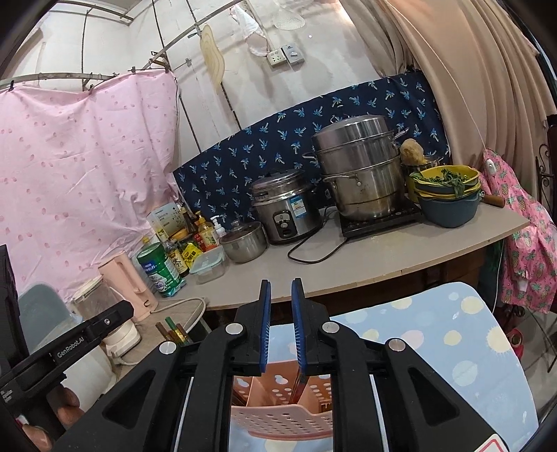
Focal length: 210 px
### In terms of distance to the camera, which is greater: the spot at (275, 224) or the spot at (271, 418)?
the spot at (275, 224)

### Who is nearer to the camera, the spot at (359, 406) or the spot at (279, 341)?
the spot at (359, 406)

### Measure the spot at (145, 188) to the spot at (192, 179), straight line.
28.8 centimetres

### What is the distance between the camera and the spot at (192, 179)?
113.1 centimetres

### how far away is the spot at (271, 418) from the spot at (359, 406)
22.2 centimetres

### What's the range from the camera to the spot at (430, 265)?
42.8 centimetres

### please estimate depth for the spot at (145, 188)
92.9 centimetres

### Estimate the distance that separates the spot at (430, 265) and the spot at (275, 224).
55.3 centimetres

